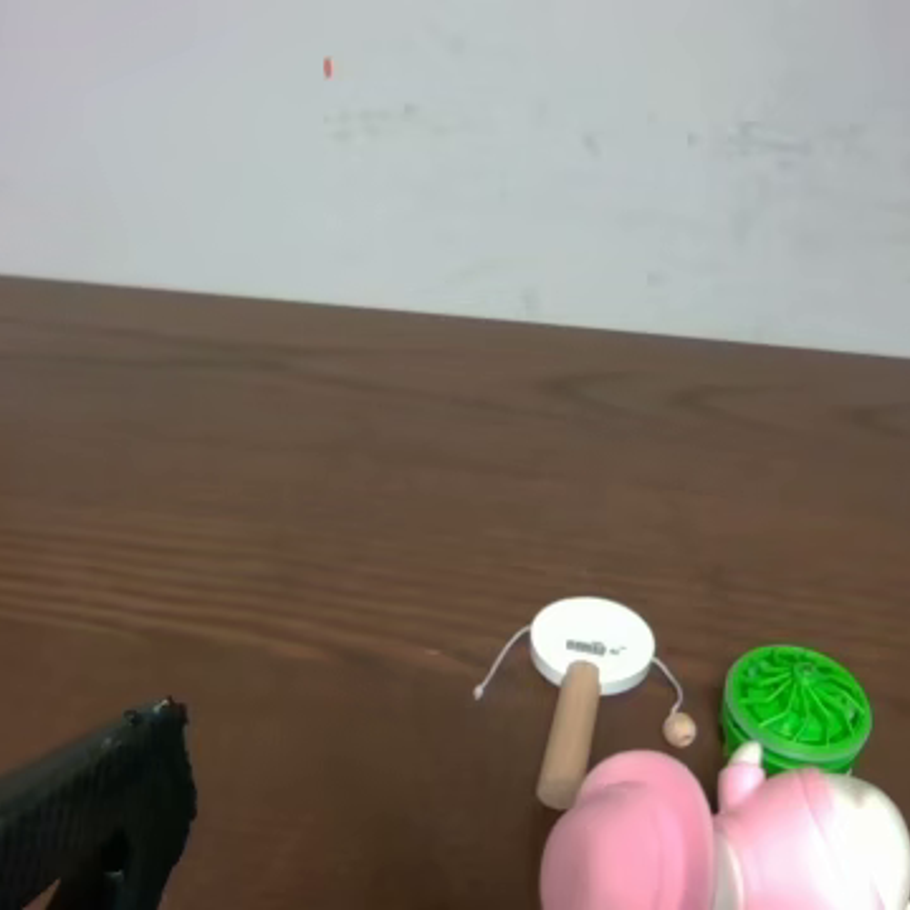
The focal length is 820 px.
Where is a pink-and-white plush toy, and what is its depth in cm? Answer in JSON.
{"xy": [805, 848], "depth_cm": 22.3}
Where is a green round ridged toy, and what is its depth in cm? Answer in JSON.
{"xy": [794, 696], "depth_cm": 29.2}
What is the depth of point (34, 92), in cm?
55.7
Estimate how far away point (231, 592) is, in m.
0.35
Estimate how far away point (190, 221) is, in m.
0.60
